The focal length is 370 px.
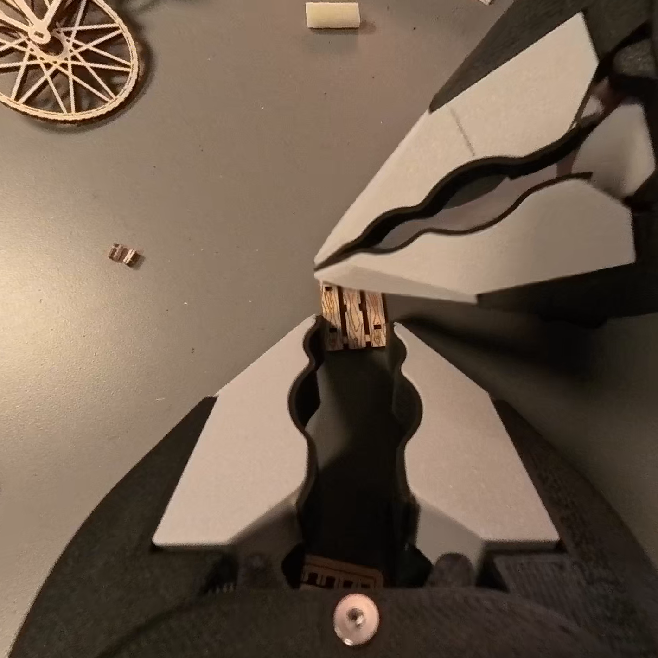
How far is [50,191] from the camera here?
6.89 inches

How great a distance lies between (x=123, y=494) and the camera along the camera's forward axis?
7.2 cm

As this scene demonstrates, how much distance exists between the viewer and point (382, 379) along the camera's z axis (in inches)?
5.79

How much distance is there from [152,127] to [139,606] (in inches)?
7.68

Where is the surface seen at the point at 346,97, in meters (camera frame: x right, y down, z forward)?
(0.011, -0.114, 0.199)

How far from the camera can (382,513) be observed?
12.9cm

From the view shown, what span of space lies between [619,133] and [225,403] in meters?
0.130

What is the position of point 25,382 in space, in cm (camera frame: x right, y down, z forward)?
(-10.9, 2.1, 14.6)

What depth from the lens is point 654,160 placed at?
0.097 meters

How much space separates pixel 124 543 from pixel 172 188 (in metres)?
0.153

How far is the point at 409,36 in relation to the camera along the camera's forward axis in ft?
0.706

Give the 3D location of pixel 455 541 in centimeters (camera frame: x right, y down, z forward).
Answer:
(2.3, 3.8, 6.1)

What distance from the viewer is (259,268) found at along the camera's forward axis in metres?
0.164

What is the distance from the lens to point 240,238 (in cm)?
16.9

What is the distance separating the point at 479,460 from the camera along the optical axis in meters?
0.073
